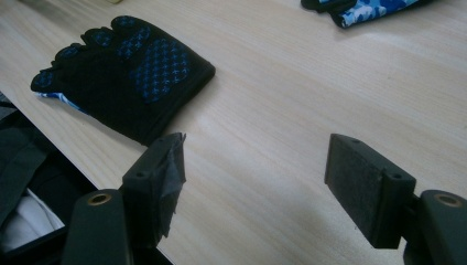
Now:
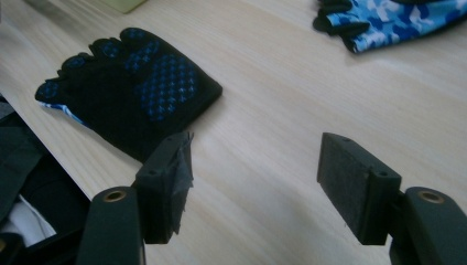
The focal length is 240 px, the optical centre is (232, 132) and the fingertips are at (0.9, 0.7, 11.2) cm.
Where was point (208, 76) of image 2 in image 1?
[201, 58]
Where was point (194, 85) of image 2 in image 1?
[187, 66]
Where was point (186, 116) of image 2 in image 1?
[181, 96]
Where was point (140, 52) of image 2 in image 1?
[132, 39]
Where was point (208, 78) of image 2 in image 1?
[200, 59]
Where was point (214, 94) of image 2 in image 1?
[207, 74]
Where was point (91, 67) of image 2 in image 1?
[85, 55]
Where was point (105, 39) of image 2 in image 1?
[96, 28]
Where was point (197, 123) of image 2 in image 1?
[192, 103]
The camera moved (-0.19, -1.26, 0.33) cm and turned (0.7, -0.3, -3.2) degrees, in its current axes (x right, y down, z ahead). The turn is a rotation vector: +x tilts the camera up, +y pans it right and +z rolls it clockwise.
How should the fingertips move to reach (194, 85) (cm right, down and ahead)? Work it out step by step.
Match in image 1: (187, 66)
Lens distortion: small
Corrected for the turn = (187, 66) rotated by (-0.7, 0.3, 3.2) degrees = (192, 67)
Parallax in y = 67 - 85 = -18 px
Pixels from centre = 67 - 132 = -65 px
Depth = (focal length * move down - pixels from centre * move ahead) / parallax = (240 * (-1.26) - (-65) * 0.33) / (-18) = (-302.4 - (-21.45)) / (-18) = -280.95 / (-18) = 15.6 cm
Right of the camera = (x - centre x) * depth / focal length = (194 - 232) * 15.6 / 240 = -2.5 cm
Down from the camera = (y - centre y) * depth / focal length = (85 - 132) * 15.6 / 240 = -3.1 cm
Offset = (right, down, depth) - fingertips = (-2.5, -3.1, 15.6) - (0.9, 0.7, 11.2) = (-3.4, -3.8, 4.4) cm
Between the fingers? no
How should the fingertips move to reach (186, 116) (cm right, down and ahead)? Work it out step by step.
Match in image 1: (181, 96)
Lens distortion: small
Corrected for the turn = (181, 96) rotated by (-0.7, 0.3, 3.2) degrees = (184, 96)
Parallax in y = 96 - 116 = -20 px
Pixels from centre = 96 - 132 = -36 px
Depth = (focal length * move down - pixels from centre * move ahead) / parallax = (240 * (-1.26) - (-36) * 0.33) / (-20) = (-302.4 - (-11.88)) / (-20) = -290.52 / (-20) = 14.5 cm
Right of the camera = (x - centre x) * depth / focal length = (186 - 232) * 14.5 / 240 = -2.8 cm
Down from the camera = (y - centre y) * depth / focal length = (116 - 132) * 14.5 / 240 = -1.0 cm
Offset = (right, down, depth) - fingertips = (-2.8, -1.0, 14.5) - (0.9, 0.7, 11.2) = (-3.7, -1.7, 3.3) cm
Between the fingers? no
